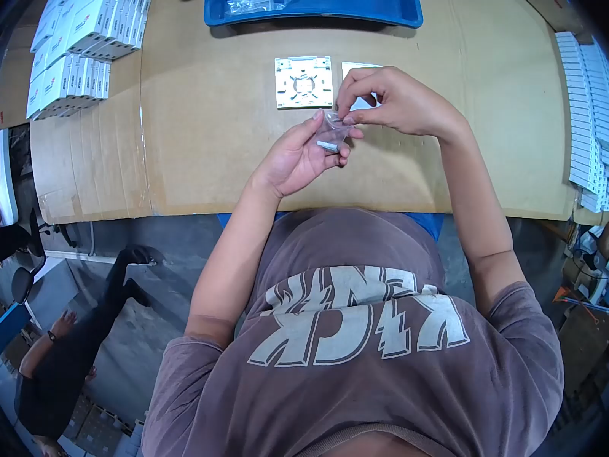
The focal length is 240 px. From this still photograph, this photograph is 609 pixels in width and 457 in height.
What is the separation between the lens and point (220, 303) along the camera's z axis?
347 millimetres

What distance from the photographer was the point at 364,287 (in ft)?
0.840

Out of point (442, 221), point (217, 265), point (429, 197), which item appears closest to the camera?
point (217, 265)

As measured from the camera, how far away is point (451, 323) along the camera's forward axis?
0.204 m

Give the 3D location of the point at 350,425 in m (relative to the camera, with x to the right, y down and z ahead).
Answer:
(0.040, 0.158, 0.137)

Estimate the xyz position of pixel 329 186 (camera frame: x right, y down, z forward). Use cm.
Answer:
(4.1, -6.9, 38.1)

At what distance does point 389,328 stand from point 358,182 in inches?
9.56

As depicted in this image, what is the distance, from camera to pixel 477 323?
195 millimetres

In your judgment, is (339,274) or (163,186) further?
(163,186)

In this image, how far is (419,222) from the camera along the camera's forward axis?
415mm

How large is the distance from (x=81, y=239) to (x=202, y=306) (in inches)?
72.30

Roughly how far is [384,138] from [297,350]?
1.101 ft

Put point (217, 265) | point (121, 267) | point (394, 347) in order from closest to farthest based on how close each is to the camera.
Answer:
1. point (394, 347)
2. point (217, 265)
3. point (121, 267)

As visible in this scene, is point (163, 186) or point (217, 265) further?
point (163, 186)

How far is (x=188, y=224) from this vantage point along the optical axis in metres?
1.260

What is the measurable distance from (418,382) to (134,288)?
1656 millimetres

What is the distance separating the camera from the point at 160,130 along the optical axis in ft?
1.143

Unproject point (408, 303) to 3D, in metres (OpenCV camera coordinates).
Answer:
(0.116, 0.081, 0.233)

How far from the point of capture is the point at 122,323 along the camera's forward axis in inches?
63.94

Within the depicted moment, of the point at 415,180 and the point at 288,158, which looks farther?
the point at 415,180

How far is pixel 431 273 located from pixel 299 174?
9.95 inches

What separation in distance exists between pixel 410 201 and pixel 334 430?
1.214 ft

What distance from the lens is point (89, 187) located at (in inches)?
14.93
